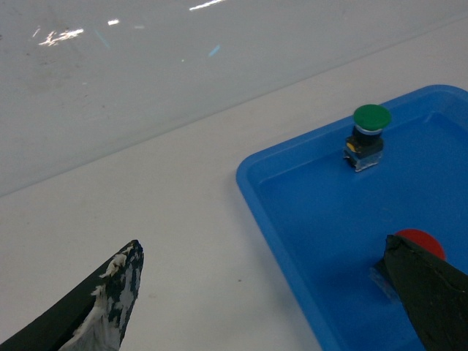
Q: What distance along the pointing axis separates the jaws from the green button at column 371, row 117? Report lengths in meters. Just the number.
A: 0.232
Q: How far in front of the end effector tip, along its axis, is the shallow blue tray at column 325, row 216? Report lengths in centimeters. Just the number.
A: 19.4
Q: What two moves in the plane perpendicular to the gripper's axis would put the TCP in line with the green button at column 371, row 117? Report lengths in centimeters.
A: 13.2 to the right, 2.8 down
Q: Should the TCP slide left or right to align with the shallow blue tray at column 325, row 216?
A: right
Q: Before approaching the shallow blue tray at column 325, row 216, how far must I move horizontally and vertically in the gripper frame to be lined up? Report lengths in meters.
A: 0.088 to the right, 0.130 down
